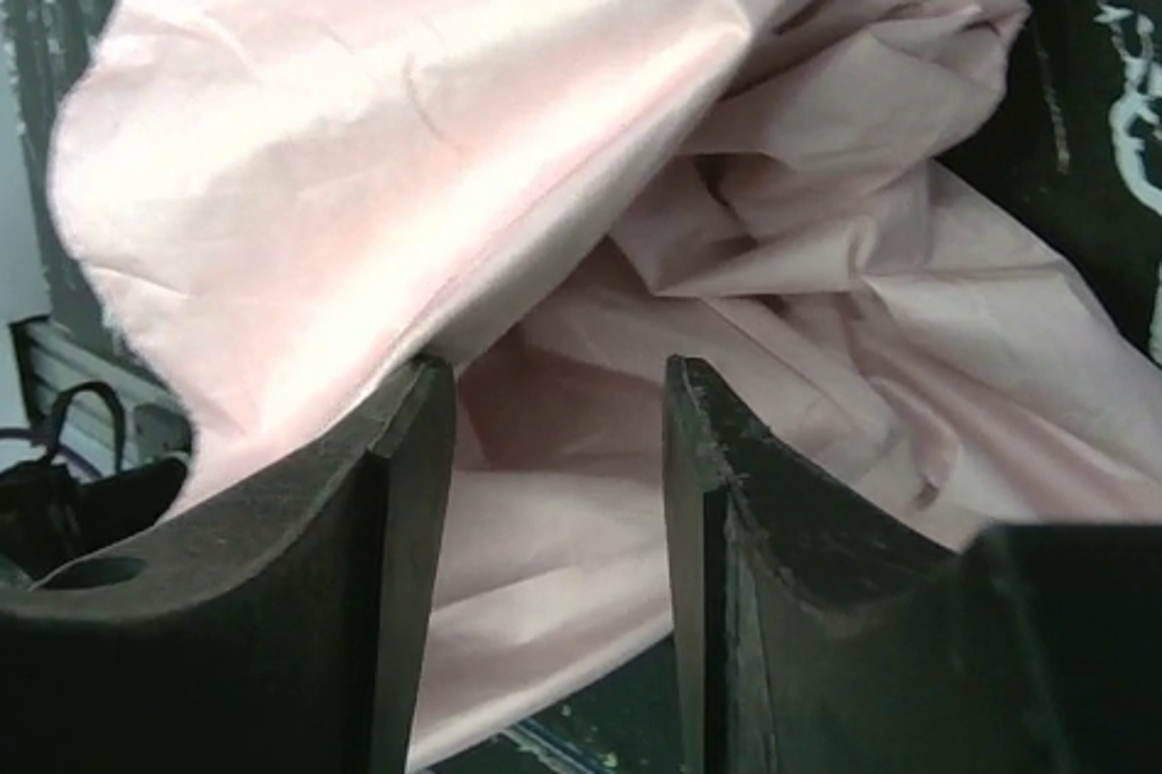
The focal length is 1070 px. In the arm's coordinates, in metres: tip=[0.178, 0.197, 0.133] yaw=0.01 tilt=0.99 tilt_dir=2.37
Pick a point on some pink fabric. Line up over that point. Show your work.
Pink fabric: pixel (565, 23)
Spot straight below the gripper: (823, 294)
Error right in the picture ≈ -0.008 m
Error up in the picture ≈ 0.049 m
Picture right, in the arm's axes = (cos(yaw), sin(yaw)) = (cos(0.01), sin(0.01)) = (1.000, 0.010)
Picture up, in the arm's axes = (-sin(yaw), cos(yaw)) = (-0.010, 1.000)
Move = error right · picture right + error up · picture up = -0.008 · (1.000, 0.010) + 0.049 · (-0.010, 1.000) = (-0.008, 0.049) m
Goal = tip + move = (0.178, 0.197) + (-0.008, 0.049) = (0.170, 0.246) m
Length of the move = √((-0.008)² + 0.049²) = 0.050 m
Lined up already (within 0.02 m)? 0.050 ≥ 0.02, so no
